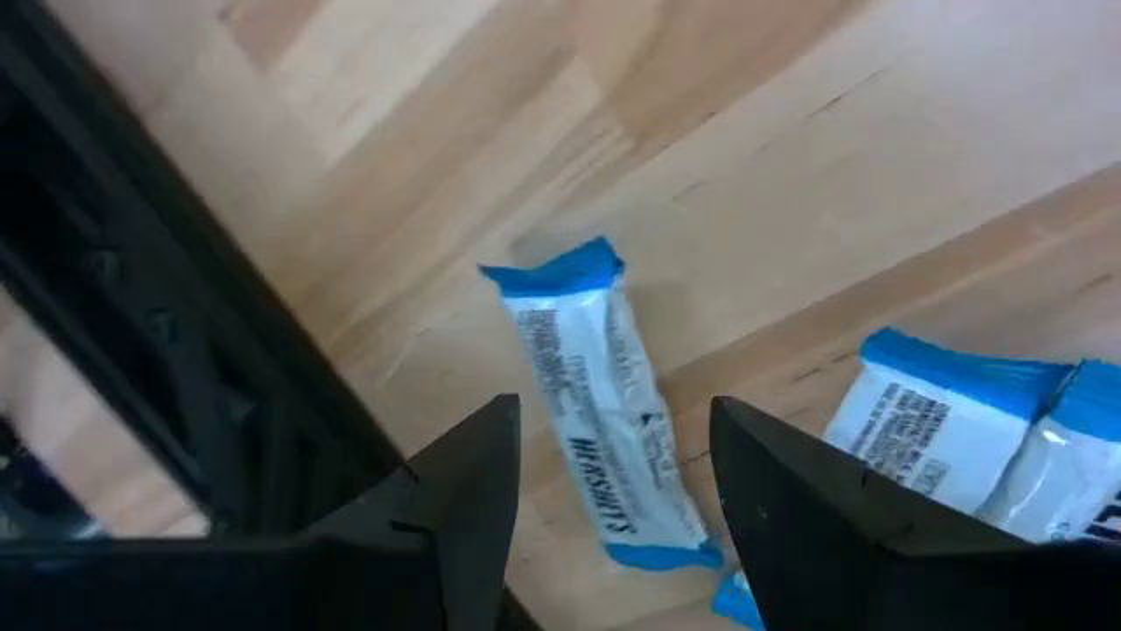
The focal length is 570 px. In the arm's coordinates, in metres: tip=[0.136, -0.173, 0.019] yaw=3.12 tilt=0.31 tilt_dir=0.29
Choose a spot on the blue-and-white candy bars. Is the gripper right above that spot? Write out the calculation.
Blue-and-white candy bars: at (603, 432)
Going straight down, the gripper lands at: (637, 369)
Gap right in the picture ≈ -0.007 m
Gap up in the picture ≈ -0.018 m
Picture right, in the arm's axes = (cos(yaw), sin(yaw)) = (cos(3.12), sin(3.12)) = (-1.000, 0.022)
Picture up, in the arm's axes = (-sin(yaw), cos(yaw)) = (-0.022, -1.000)
Move = gap right × picture right + gap up × picture up = -0.007 × (-1.000, 0.022) + (-0.018) × (-0.022, -1.000) = (0.007, 0.018) m
Goal = tip + move = (0.136, -0.173) + (0.007, 0.018) = (0.143, -0.155) m
Distance to move = √(0.007² + 0.018²) = 0.019 m
Lined up (within 0.02 m)? 0.019 < 0.02, so yes
